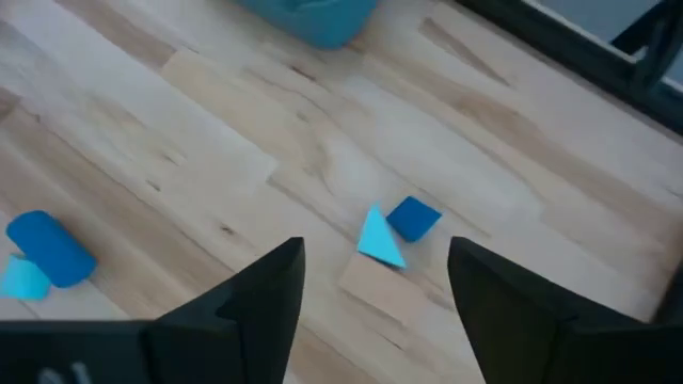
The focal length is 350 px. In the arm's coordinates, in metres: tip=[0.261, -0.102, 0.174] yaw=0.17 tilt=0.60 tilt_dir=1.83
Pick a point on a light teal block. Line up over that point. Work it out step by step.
Light teal block: at (378, 245)
Going straight down, the gripper lands at: (375, 266)
Offset right in the image ≈ 0.002 m
Offset up in the image ≈ 0.016 m
Image right, in the arm's axes = (cos(yaw), sin(yaw)) = (cos(0.17), sin(0.17)) = (0.986, 0.169)
Image up, in the arm's axes = (-sin(yaw), cos(yaw)) = (-0.169, 0.986)
Move = offset right × image right + offset up × image up = 0.002 × (0.986, 0.169) + 0.016 × (-0.169, 0.986) = (-0.001, 0.016) m
Goal = tip + move = (0.261, -0.102) + (-0.001, 0.016) = (0.260, -0.086) m
Distance to move = √((-0.001)² + 0.016²) = 0.016 m
Lined up before the move (within 0.02 m)? 0.016 < 0.02, so yes
